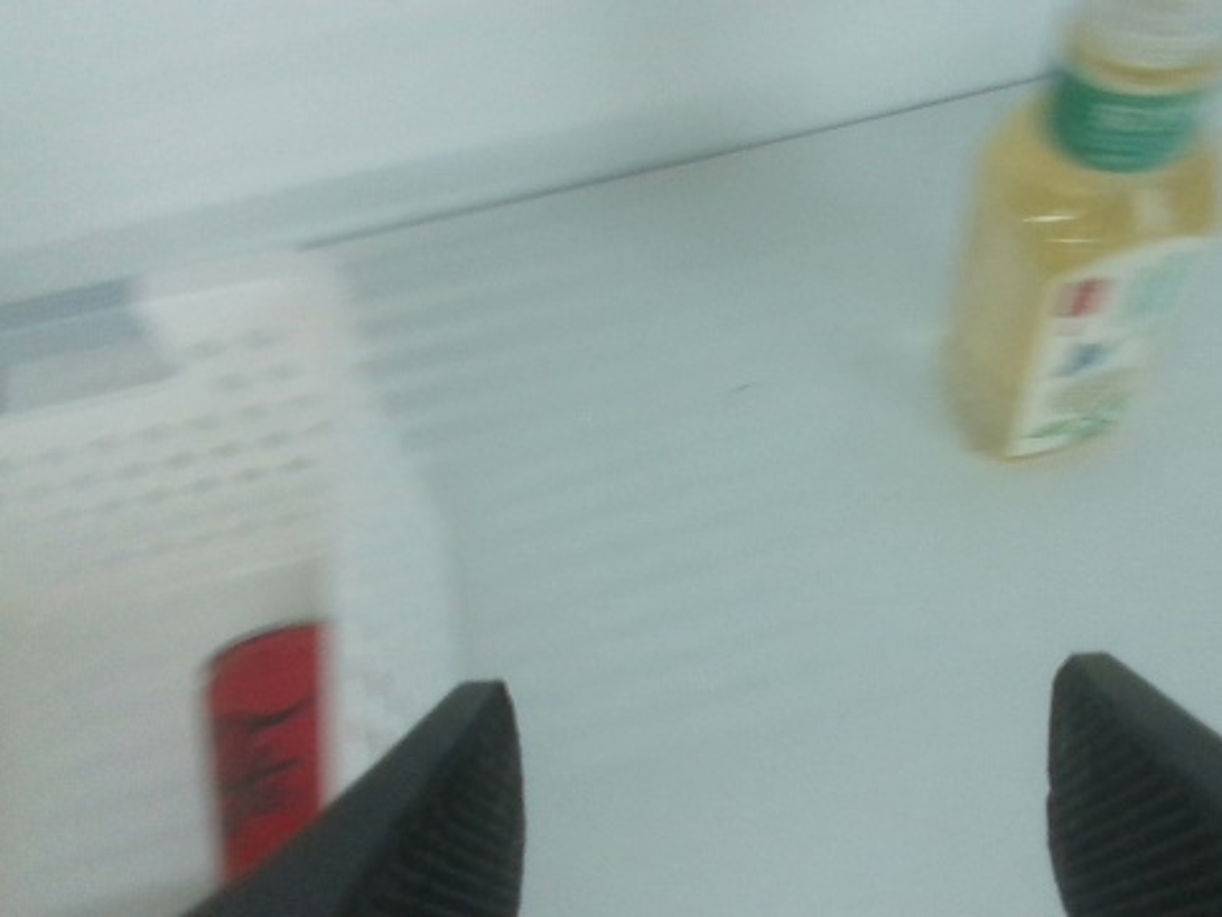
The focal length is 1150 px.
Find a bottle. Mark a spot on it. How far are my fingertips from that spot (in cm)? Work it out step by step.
Where the fingertips would meet: pixel (793, 759), depth ≈ 11.9 cm
Bottle: pixel (1098, 177), depth ≈ 31.6 cm
Forward = object depth - fingertip depth = 31.6 - 11.9 = 19.7 cm
Right of the fingertips ≈ 9.0 cm
Down from the fingertips ≈ -10.8 cm
Total distance = sqrt(forward^2 + right^2 + down^2) = sqrt(19.7^2 + 9.0^2 + (-10.8)^2) = 24.2 cm
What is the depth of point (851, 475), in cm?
43.9
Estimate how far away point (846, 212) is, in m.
0.50
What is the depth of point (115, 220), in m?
0.46
